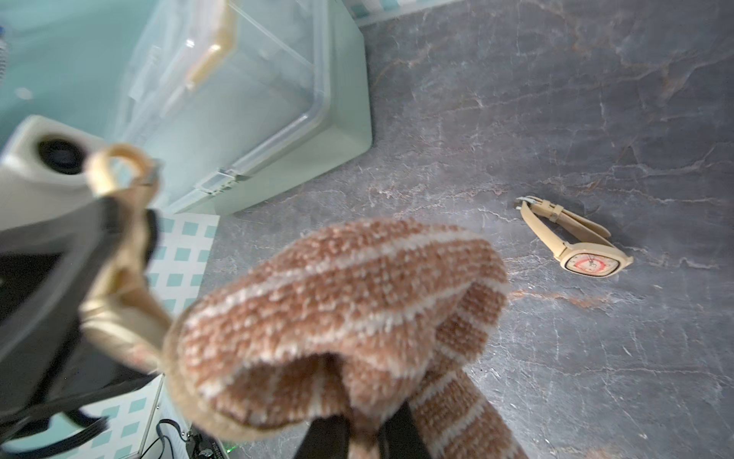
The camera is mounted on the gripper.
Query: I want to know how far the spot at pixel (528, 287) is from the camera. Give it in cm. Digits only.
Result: 22.8
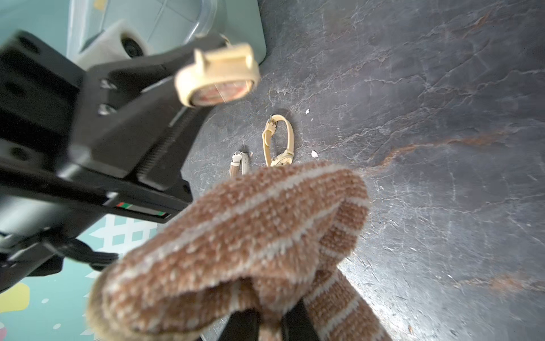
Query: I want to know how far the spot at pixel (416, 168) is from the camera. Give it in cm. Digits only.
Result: 17.7
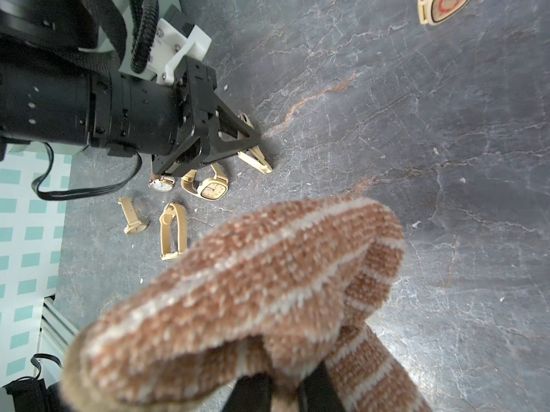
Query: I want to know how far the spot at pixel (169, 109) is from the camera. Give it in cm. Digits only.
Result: 19.1
